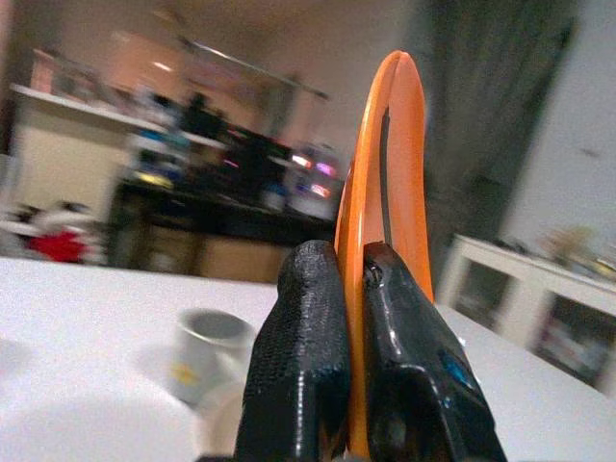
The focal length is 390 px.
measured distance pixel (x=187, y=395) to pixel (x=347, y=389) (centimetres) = 36
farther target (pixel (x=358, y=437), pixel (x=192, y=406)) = pixel (x=192, y=406)
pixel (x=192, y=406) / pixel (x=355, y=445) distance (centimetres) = 35
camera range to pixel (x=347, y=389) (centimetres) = 6
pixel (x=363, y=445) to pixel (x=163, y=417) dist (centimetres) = 35
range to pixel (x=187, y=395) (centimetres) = 37
